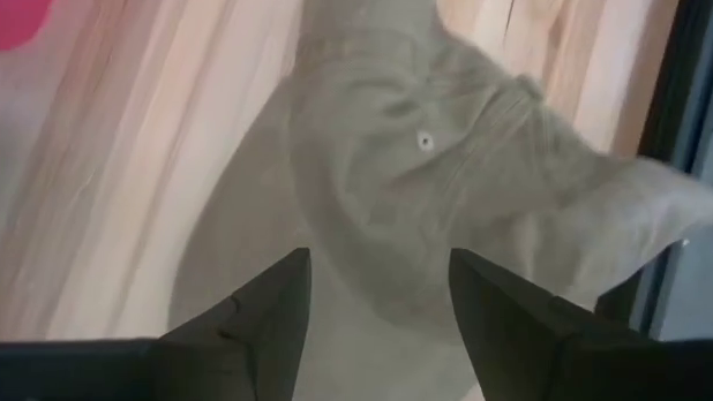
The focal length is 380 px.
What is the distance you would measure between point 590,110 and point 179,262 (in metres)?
0.219

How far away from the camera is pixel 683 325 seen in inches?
7.72

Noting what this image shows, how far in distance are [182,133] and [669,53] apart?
0.834ft

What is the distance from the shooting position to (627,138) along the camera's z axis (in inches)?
8.03

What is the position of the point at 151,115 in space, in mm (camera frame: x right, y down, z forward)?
(-88, -36, 158)

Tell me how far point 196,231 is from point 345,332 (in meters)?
0.079

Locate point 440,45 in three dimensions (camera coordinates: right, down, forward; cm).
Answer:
(3.8, -7.1, 17.2)

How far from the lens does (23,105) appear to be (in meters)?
0.148

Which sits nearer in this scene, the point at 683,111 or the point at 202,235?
the point at 202,235

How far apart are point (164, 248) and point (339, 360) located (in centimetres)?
9.0

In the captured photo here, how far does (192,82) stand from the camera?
16.1 centimetres

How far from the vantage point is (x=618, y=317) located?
19.1cm

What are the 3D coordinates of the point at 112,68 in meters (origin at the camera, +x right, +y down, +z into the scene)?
(-0.103, -0.056, 0.155)

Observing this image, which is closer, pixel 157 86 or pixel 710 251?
pixel 157 86

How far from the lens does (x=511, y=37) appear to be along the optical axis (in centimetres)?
19.1

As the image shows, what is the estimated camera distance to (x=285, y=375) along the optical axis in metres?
0.076

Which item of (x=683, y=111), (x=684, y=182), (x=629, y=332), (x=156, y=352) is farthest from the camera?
(x=683, y=111)

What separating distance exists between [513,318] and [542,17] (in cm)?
18.1

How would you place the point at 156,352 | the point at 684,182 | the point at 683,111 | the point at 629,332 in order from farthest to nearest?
the point at 683,111, the point at 684,182, the point at 629,332, the point at 156,352

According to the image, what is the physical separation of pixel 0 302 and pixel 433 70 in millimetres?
206

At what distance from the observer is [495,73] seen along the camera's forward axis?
17.5cm

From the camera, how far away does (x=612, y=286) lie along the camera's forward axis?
140mm

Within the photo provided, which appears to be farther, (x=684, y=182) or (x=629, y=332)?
(x=684, y=182)
